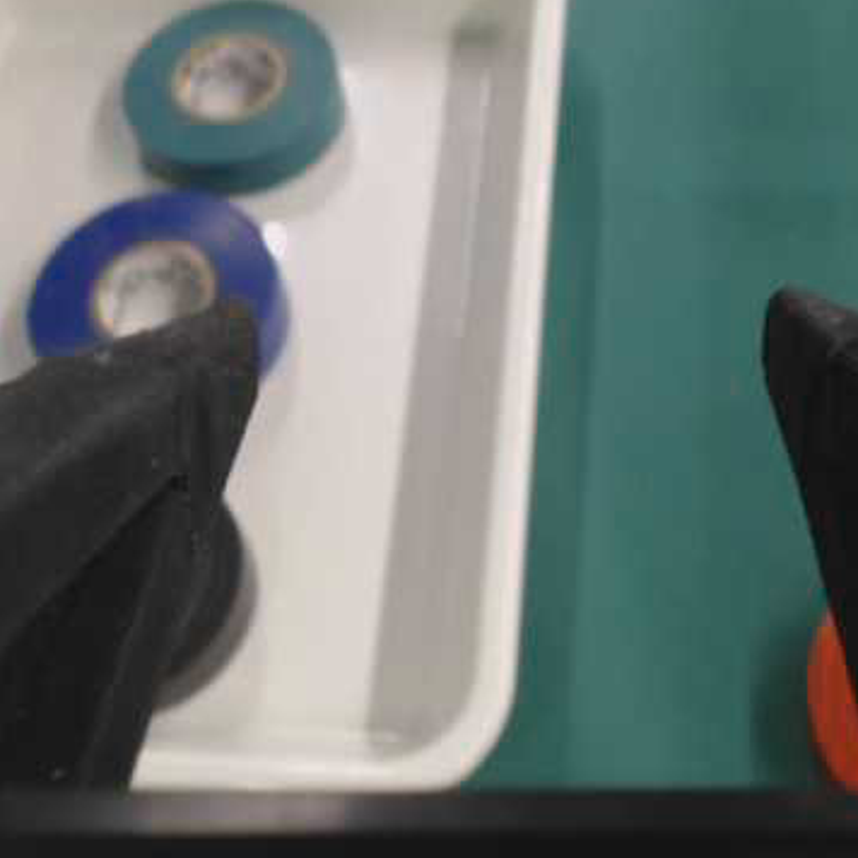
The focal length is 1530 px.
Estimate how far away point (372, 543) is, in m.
0.429
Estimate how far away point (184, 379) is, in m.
0.145
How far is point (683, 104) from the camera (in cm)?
50.5
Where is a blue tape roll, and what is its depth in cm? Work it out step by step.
Pixel: (234, 97)
Opposite edges: (136, 130), (335, 64)
Size in the image = sqrt((335 - 136)^2 + (130 - 64)^2) = 210 px
Actual size ≈ 6.7 cm
Distance = focal length * actual size / size in the image = 1530 * 6.7 / 210 = 48.8 cm
